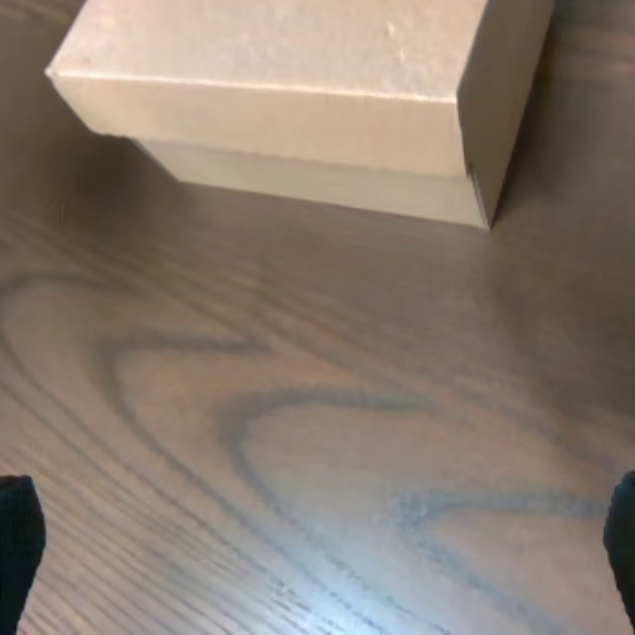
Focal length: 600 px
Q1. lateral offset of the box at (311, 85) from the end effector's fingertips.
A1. 0.4 cm left

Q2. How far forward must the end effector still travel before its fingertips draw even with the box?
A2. Approx. 15.6 cm

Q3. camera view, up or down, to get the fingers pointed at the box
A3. Up

